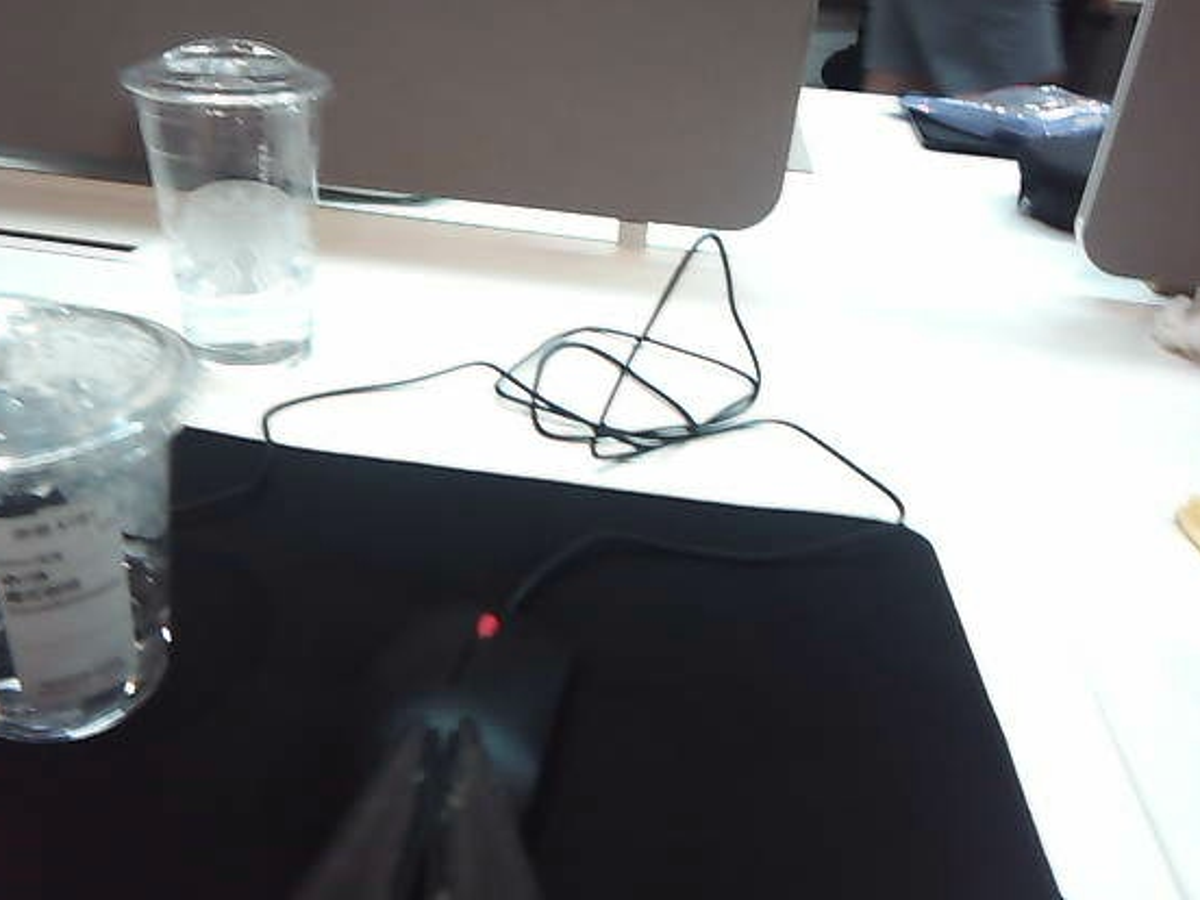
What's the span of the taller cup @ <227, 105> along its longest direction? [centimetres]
It measures roughly 16 cm.
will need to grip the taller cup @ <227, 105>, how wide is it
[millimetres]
75 mm wide.
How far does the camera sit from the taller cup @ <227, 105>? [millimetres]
436 mm, roughly.
